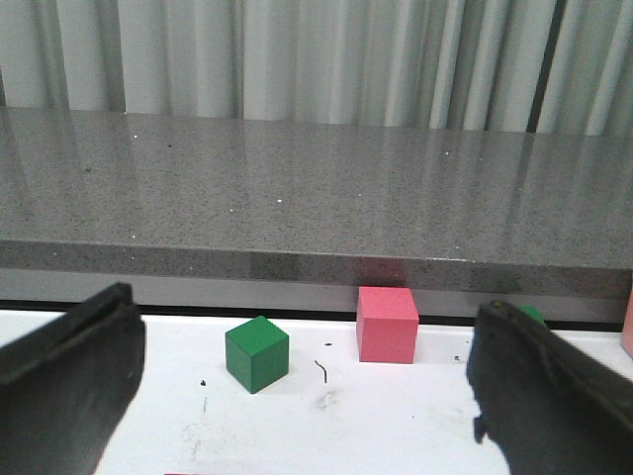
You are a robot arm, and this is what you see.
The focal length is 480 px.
Input: Which way would a fan aimed from the green cube at pixel (x=258, y=345) at the pink cube at pixel (x=388, y=319) push the air, left or right as seen by the camera?
Output: right
Input: If my eyes are on the green cube at pixel (x=258, y=345) and I'm where the camera is, should I glance left or right to spot the pink cube at pixel (x=388, y=319)?
Output: right
